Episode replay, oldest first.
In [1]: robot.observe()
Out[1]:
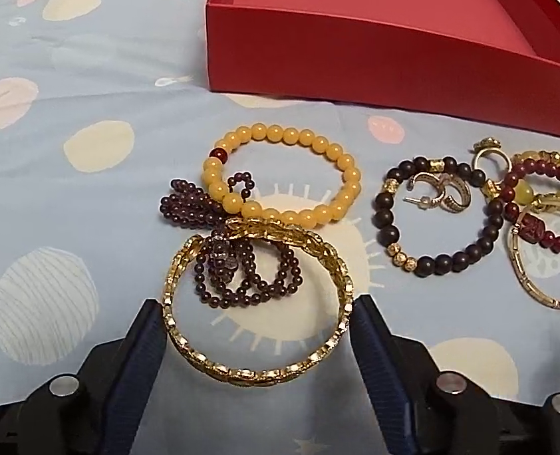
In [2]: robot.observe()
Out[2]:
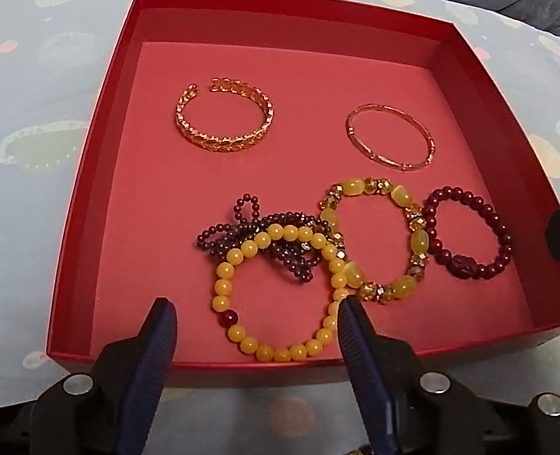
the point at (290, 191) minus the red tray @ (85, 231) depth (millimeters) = 67
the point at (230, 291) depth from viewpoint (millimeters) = 177
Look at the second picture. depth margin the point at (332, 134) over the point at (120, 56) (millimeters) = 57
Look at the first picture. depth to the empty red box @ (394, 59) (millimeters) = 174
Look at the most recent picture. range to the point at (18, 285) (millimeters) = 165
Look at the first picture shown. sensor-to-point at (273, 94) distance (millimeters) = 199
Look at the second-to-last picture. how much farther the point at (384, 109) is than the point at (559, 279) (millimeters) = 43
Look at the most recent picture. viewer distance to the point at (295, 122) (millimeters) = 252
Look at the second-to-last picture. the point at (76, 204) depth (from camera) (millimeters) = 158
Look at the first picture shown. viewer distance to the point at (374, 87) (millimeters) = 190
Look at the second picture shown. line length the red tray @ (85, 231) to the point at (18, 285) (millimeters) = 52
